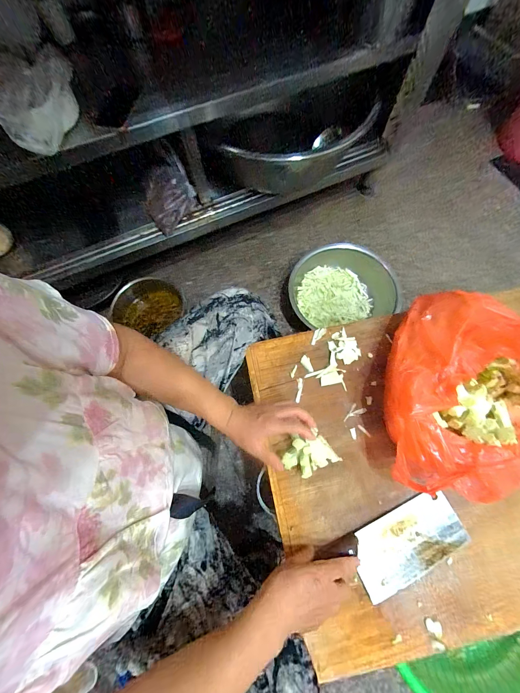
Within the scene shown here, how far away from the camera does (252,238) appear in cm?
107.2

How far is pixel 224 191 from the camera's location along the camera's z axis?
872 mm

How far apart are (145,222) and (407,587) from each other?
102.5 cm

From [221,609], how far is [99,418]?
341 mm

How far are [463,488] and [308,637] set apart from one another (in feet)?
1.032

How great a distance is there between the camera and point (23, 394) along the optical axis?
7.89 inches

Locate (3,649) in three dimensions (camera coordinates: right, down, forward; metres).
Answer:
(-0.158, 0.187, 0.163)

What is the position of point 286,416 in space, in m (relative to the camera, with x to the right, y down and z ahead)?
(0.043, 0.113, 0.424)

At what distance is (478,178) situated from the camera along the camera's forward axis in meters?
1.149

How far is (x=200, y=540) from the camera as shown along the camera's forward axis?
44.3 centimetres

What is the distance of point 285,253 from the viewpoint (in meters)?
1.043

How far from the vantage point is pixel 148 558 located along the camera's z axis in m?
0.297

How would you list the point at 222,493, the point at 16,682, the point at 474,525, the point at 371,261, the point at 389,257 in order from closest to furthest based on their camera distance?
the point at 16,682
the point at 474,525
the point at 222,493
the point at 371,261
the point at 389,257

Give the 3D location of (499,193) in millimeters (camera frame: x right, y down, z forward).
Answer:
(994, -638, 1102)

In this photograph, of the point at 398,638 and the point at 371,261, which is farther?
the point at 371,261

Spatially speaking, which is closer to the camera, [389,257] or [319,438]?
[319,438]

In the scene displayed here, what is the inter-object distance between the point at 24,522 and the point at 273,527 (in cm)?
70.2

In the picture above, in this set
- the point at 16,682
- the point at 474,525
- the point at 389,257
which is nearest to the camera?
the point at 16,682

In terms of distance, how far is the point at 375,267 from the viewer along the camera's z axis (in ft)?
3.047

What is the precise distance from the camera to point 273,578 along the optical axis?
348 millimetres

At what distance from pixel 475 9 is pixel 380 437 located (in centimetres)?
199.4

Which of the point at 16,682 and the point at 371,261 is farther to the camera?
the point at 371,261

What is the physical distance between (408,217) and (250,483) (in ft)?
3.949
